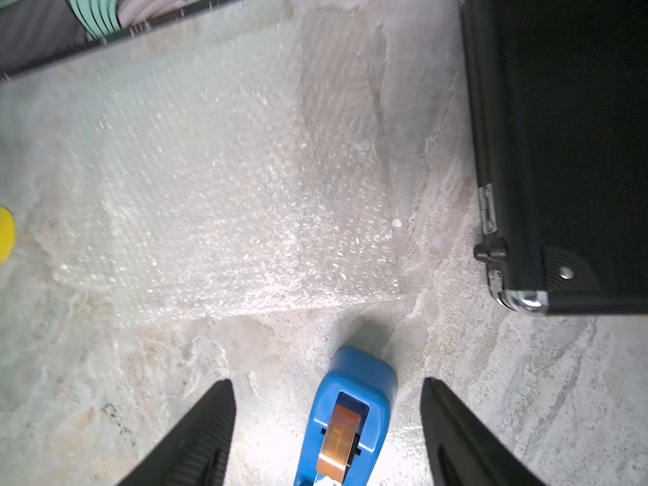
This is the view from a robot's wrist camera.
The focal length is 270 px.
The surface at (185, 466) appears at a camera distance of 3in.
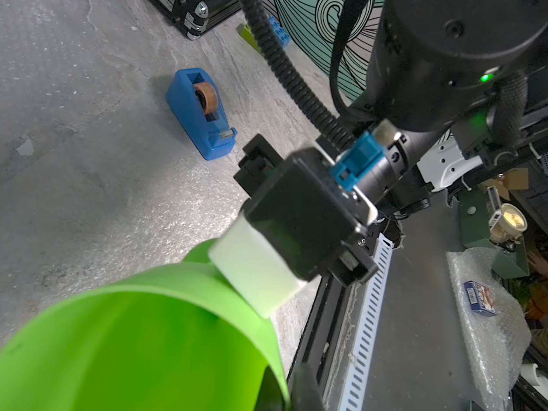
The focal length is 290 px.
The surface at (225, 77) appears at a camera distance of 20in.
